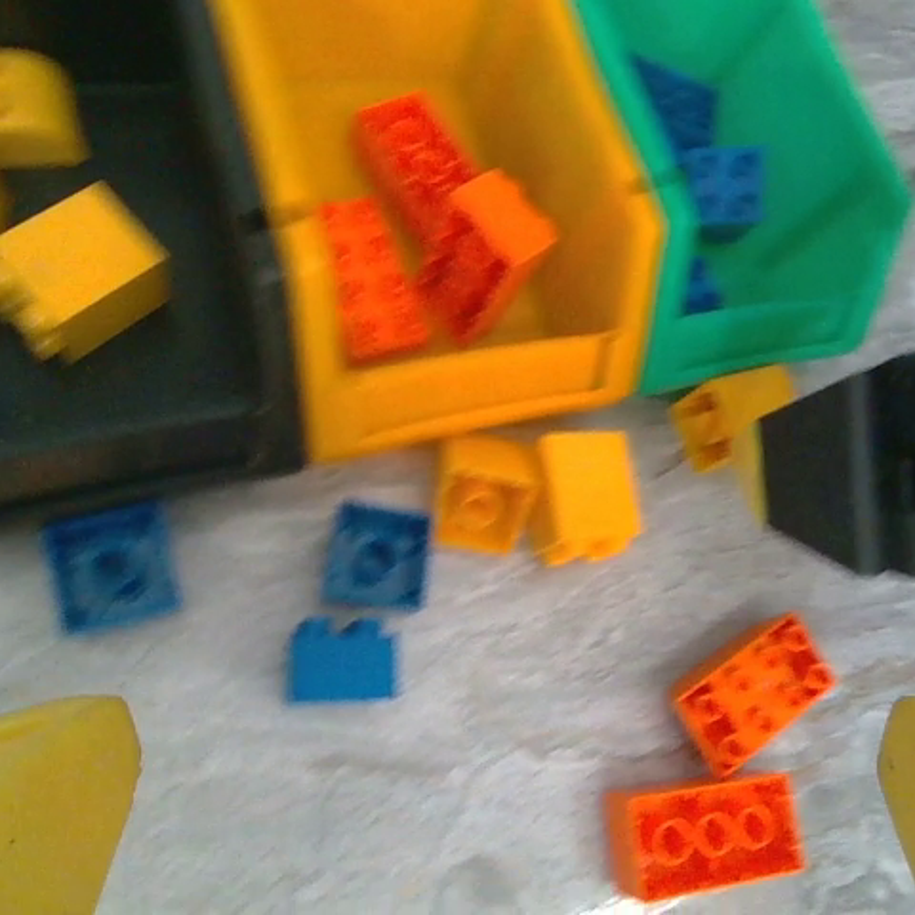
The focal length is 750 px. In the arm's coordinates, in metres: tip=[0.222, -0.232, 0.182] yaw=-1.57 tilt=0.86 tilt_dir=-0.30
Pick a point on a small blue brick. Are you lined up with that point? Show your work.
Small blue brick: pixel (380, 544)
Spot straight below the gripper: (336, 741)
Error right in the picture: about 0.006 m
Error up in the picture: about 0.060 m
Picture right, in the arm's axes = (cos(yaw), sin(yaw)) = (cos(-1.57), sin(-1.57)) = (0.001, -1.000)
Picture up, in the arm's axes = (-sin(yaw), cos(yaw)) = (1.000, 0.001)
Move = error right * picture right + error up * picture up = 0.006 * (0.001, -1.000) + 0.060 * (1.000, 0.001) = (0.060, -0.006) m
Goal = tip + move = (0.222, -0.232) + (0.060, -0.006) = (0.282, -0.238) m
Length of the move = sqrt(0.060^2 + (-0.006)^2) = 0.060 m
Lined up (within 0.02 m)? 0.060 >= 0.02, so no
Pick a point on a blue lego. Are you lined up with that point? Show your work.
Blue lego: pixel (109, 557)
Spot straight below the gripper: (336, 741)
Error right in the picture: about -0.073 m
Error up in the picture: about 0.049 m
Picture right, in the arm's axes = (cos(yaw), sin(yaw)) = (cos(-1.57), sin(-1.57)) = (0.001, -1.000)
Picture up, in the arm's axes = (-sin(yaw), cos(yaw)) = (1.000, 0.001)
Move = error right * picture right + error up * picture up = -0.073 * (0.001, -1.000) + 0.049 * (1.000, 0.001) = (0.049, 0.073) m
Goal = tip + move = (0.222, -0.232) + (0.049, 0.073) = (0.271, -0.159) m
Length of the move = sqrt(0.049^2 + 0.073^2) = 0.088 m
Lined up (within 0.02 m)? 0.088 >= 0.02, so no
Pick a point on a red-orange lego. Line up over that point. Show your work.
Red-orange lego: pixel (692, 837)
Spot straight below the gripper: (336, 741)
Error right in the picture: about 0.116 m
Error up in the picture: about -0.030 m
Picture right, in the arm's axes = (cos(yaw), sin(yaw)) = (cos(-1.57), sin(-1.57)) = (0.001, -1.000)
Picture up, in the arm's axes = (-sin(yaw), cos(yaw)) = (1.000, 0.001)
Move = error right * picture right + error up * picture up = 0.116 * (0.001, -1.000) + (-0.030) * (1.000, 0.001) = (-0.030, -0.116) m
Goal = tip + move = (0.222, -0.232) + (-0.030, -0.116) = (0.192, -0.348) m
Length of the move = sqrt((-0.030)^2 + (-0.116)^2) = 0.120 m
Lined up before moving (within 0.02 m)? 0.120 >= 0.02, so no
